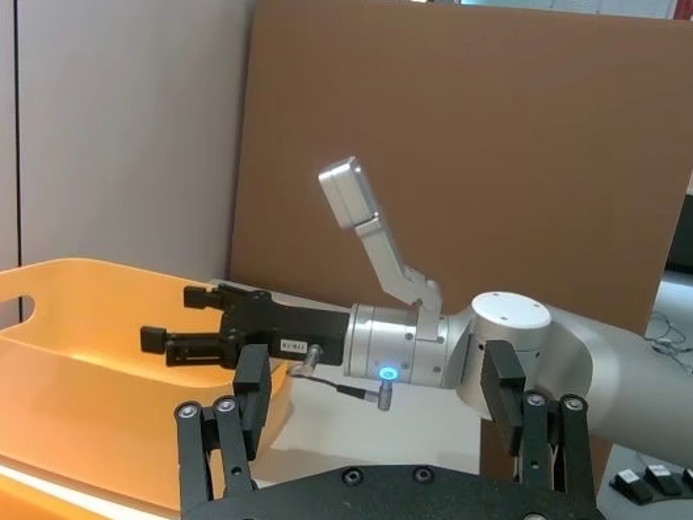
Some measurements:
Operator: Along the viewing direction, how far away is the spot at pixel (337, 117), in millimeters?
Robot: 862mm
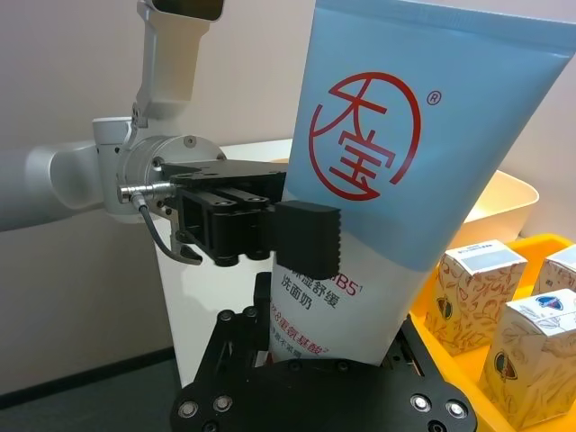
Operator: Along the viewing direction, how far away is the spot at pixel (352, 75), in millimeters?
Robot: 85mm
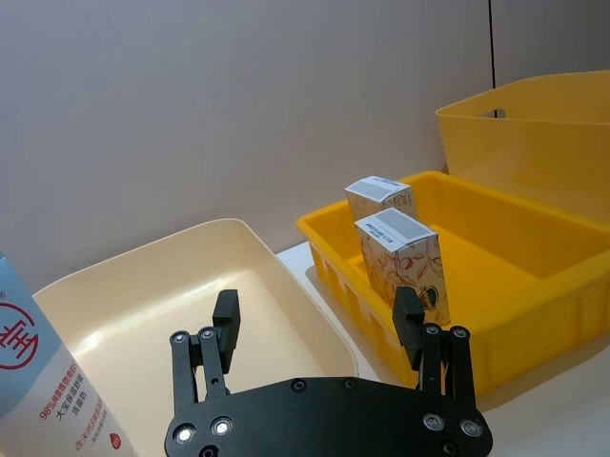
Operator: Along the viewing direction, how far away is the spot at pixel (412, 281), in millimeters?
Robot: 257mm
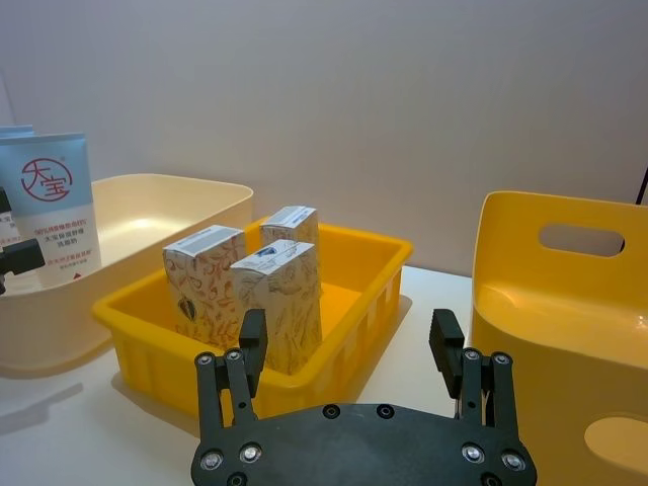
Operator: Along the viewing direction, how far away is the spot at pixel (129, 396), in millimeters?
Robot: 302mm
